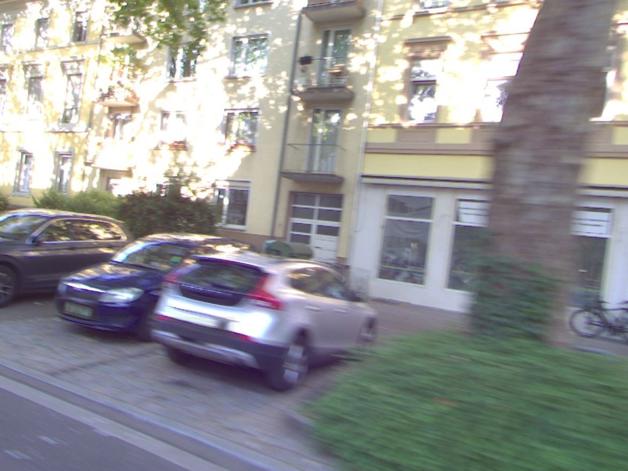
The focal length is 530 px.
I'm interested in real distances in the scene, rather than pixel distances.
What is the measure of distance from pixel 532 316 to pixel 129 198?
49.6 feet

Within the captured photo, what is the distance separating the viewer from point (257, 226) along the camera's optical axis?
19.9 m

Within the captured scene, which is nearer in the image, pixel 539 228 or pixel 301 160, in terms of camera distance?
pixel 539 228

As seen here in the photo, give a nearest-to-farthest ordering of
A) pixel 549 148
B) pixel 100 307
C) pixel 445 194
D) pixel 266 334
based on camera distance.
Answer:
pixel 549 148, pixel 266 334, pixel 100 307, pixel 445 194

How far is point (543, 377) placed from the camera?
4.31m

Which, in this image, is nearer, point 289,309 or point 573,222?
point 573,222

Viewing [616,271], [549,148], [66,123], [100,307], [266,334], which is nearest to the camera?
[549,148]

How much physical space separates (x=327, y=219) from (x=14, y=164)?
60.7 ft

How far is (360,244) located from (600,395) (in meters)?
13.5

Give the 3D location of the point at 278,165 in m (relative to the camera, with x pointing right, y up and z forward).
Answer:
(-1.36, 2.49, 19.69)

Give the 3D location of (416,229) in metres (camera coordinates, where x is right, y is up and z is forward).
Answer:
(3.25, 0.16, 17.16)

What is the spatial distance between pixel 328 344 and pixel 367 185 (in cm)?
1163

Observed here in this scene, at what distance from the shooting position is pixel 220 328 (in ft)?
18.1

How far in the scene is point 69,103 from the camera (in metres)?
25.7

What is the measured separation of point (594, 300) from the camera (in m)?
14.8

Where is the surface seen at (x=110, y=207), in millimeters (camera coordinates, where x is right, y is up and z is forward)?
(-7044, 909, 17801)

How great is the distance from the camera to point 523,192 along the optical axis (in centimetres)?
524

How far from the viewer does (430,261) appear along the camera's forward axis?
16818 millimetres

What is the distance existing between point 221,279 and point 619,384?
3932mm

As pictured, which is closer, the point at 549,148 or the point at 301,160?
the point at 549,148

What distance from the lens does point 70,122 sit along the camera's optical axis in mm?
25564

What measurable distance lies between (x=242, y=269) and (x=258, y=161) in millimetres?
14469

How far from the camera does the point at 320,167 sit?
62.1ft
